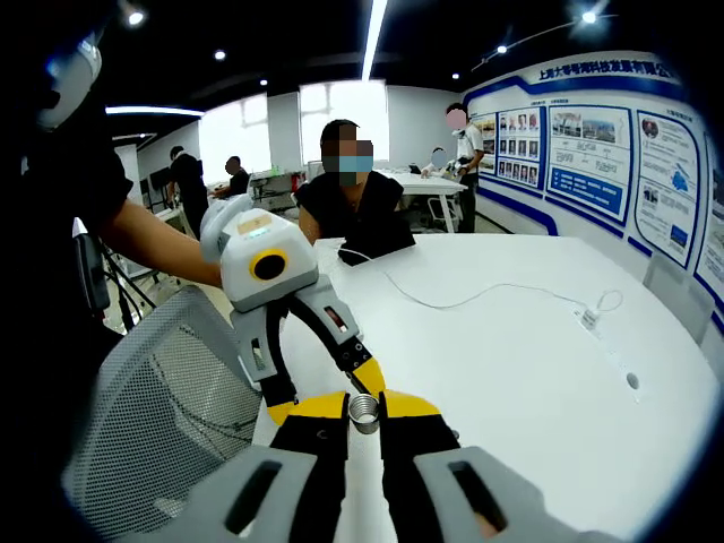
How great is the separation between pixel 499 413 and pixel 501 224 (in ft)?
12.392

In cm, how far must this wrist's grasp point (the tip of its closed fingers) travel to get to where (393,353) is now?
21.5

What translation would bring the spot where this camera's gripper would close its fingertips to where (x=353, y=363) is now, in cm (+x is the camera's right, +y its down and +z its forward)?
(-1.3, 0.0, 4.5)

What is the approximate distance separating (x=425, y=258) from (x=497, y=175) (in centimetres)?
351.5

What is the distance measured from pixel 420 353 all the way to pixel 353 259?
32.0 cm

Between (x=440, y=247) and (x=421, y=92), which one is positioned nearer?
(x=440, y=247)

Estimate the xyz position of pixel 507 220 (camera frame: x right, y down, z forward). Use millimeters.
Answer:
(2138, -913, 3087)

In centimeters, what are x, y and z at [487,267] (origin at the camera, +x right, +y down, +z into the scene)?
(30.6, -3.2, 55.1)

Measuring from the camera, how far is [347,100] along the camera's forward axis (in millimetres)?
3546

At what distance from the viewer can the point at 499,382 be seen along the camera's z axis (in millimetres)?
265

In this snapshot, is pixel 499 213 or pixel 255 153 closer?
pixel 499 213

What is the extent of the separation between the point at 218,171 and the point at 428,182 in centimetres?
427.3

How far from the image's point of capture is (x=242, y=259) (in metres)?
0.137

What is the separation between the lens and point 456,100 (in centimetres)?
349.9

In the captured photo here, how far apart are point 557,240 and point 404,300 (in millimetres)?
806

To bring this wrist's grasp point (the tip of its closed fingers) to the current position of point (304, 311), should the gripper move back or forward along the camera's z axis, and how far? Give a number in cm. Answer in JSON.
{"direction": "forward", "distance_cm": 6.5}

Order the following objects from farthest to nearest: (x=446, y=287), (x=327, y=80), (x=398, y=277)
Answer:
(x=327, y=80) → (x=398, y=277) → (x=446, y=287)

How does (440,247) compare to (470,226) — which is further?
(470,226)

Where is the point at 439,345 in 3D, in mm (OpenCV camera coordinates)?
(111, 98, 339)

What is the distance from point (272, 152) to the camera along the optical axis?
392.4 cm

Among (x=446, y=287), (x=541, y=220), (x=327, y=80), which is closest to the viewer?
(x=446, y=287)

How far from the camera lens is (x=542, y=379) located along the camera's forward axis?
0.828 ft

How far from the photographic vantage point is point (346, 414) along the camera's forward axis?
8.1 centimetres

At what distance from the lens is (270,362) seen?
0.160 meters

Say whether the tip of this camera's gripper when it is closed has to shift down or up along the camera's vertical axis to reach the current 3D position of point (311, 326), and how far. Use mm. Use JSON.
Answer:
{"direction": "up", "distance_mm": 24}

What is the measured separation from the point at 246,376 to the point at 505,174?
150.34 inches

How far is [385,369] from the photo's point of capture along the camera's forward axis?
307 mm
